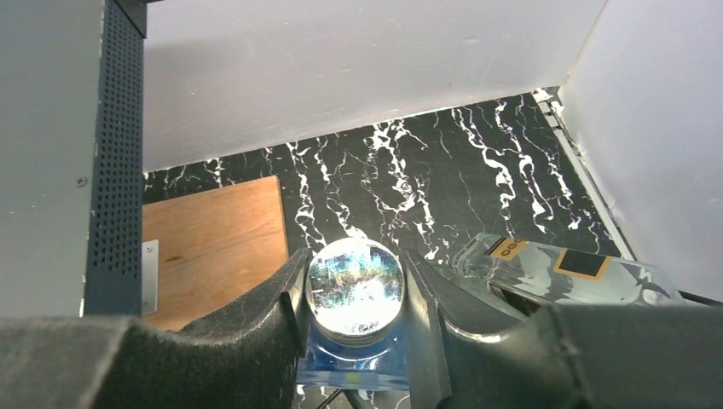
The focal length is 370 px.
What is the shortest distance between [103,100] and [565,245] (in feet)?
1.607

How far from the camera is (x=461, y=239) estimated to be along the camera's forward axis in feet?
1.569

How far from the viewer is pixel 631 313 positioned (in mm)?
34

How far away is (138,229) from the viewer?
0.703 feet

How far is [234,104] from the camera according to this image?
50.5 centimetres

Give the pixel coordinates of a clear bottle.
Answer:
(563, 273)

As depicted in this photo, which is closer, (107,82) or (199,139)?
(107,82)

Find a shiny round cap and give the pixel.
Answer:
(355,285)

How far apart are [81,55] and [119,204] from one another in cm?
9.4

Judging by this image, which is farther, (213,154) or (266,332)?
(213,154)

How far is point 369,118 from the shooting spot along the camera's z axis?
0.574 meters

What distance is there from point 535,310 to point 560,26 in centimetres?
39.1

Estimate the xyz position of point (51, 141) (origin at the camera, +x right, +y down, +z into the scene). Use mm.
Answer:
(-165, -35, 194)

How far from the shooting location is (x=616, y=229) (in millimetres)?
482

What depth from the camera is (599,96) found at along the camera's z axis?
50.3cm

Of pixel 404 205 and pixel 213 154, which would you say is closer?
pixel 404 205

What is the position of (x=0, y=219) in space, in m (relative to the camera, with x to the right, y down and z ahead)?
(-0.176, 0.005, 0.178)

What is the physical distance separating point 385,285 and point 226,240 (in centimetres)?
42.1

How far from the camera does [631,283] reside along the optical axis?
26.8 cm
